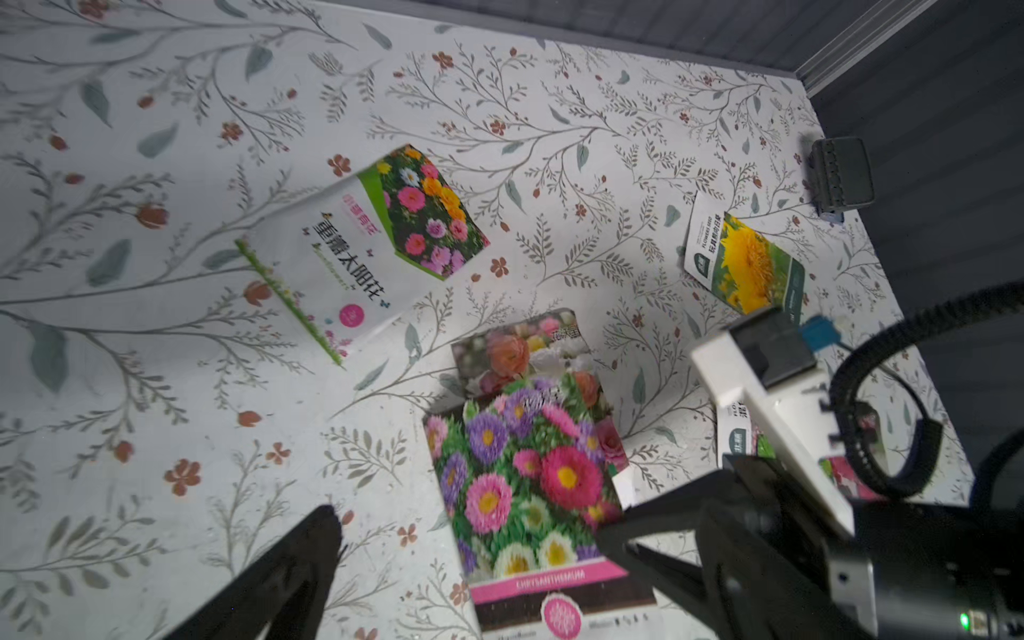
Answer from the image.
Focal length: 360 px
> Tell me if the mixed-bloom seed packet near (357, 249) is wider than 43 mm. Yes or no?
yes
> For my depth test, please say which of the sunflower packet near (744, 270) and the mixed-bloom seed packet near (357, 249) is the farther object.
the sunflower packet
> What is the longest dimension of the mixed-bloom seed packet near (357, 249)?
148 mm
